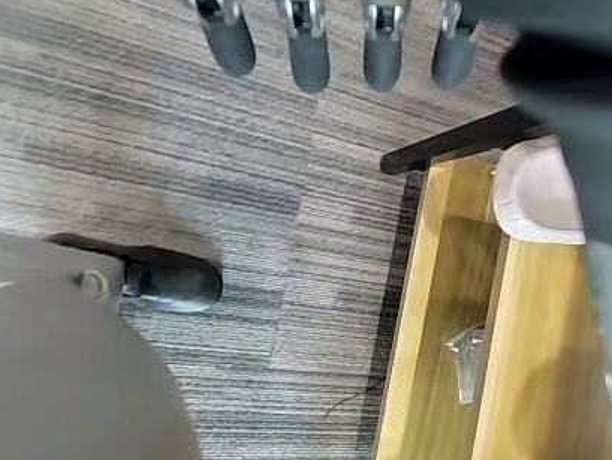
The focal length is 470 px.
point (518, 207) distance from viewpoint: 12.9 inches
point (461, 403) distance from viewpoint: 22.6 inches
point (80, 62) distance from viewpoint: 22.5 inches
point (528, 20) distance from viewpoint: 2.6 inches
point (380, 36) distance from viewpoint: 6.1 inches
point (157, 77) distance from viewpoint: 23.2 inches
